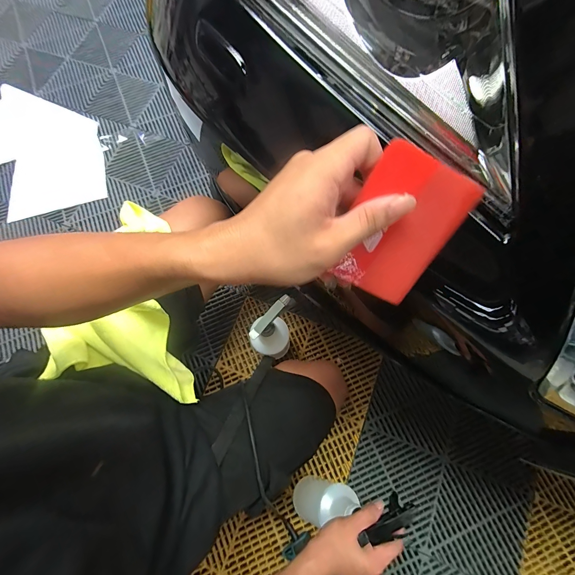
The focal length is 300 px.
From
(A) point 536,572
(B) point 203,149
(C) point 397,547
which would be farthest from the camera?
(B) point 203,149

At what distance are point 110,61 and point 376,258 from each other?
1369 mm

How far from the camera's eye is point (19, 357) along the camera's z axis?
0.426 metres

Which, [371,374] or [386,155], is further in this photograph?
[371,374]

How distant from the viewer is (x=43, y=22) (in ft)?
3.885

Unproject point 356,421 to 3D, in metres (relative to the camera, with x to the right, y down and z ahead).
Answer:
(0.168, 0.326, 0.740)

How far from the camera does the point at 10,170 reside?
99.8cm

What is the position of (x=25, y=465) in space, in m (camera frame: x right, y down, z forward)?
(-0.194, 0.132, 0.226)

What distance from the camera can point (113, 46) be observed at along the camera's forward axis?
113.2 centimetres

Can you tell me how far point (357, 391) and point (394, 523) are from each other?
0.329 meters

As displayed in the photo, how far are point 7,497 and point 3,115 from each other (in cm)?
134.4

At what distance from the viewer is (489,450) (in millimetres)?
720

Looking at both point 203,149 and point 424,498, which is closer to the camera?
point 424,498

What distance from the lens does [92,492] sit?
0.874 ft

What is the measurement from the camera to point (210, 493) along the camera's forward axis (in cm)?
42.4

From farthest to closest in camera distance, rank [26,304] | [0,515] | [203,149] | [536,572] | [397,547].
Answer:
[203,149] → [536,572] → [397,547] → [26,304] → [0,515]

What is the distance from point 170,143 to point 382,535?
113.7cm

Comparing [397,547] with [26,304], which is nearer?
[26,304]

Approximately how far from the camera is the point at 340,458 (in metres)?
0.725

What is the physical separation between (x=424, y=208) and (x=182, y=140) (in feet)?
3.288

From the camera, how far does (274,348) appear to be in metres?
0.638

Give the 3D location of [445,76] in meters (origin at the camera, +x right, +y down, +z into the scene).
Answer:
(0.121, -0.161, 0.232)

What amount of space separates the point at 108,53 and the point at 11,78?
35.7cm
